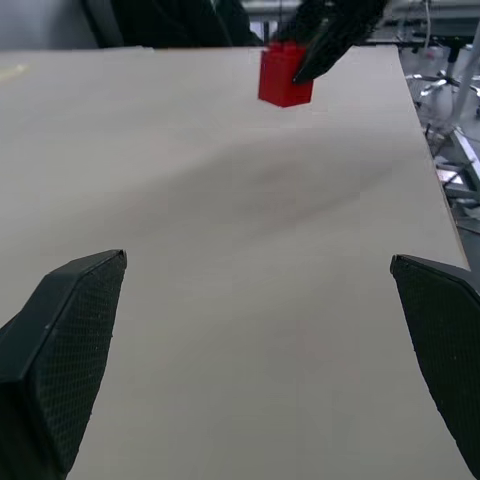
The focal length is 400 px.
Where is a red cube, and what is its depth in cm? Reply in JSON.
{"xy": [285, 74], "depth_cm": 31.8}
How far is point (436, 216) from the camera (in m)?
0.257
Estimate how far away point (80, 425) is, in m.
0.071
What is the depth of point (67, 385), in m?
0.066
